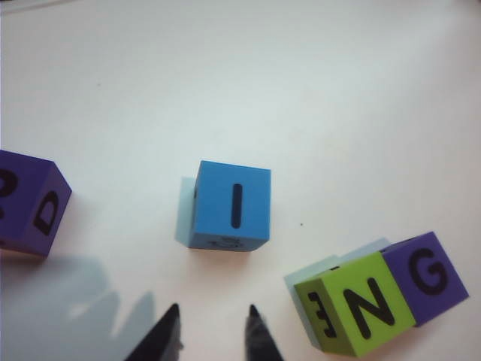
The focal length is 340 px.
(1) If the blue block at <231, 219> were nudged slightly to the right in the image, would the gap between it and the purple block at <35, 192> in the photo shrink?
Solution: No
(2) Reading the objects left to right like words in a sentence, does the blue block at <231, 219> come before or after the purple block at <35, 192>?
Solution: After
